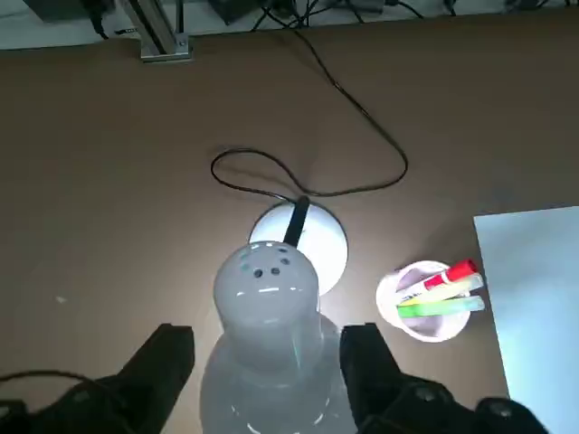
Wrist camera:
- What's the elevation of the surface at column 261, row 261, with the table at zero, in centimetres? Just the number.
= 34.1
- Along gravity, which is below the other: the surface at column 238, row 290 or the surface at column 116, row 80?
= surface at column 116, row 80
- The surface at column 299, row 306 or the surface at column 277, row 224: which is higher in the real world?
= surface at column 299, row 306
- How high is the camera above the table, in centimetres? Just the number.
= 49.8
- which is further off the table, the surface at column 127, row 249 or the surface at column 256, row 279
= surface at column 256, row 279
